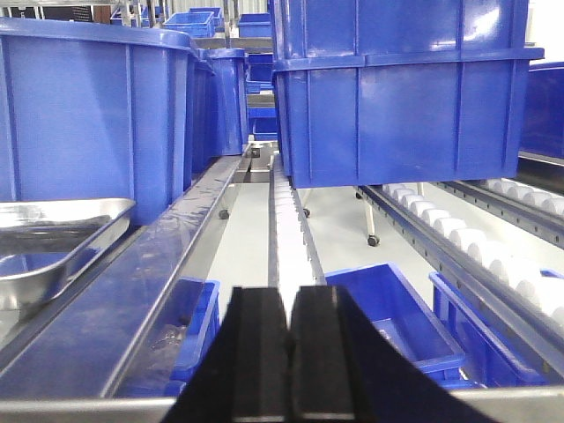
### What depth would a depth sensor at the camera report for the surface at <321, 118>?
About 591mm.

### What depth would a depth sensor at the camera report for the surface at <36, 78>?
About 365mm.

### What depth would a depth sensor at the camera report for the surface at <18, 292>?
About 232mm.

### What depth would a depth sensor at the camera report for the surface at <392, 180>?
About 634mm.

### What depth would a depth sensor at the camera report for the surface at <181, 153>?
About 429mm.

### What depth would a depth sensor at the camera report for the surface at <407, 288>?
About 1089mm.

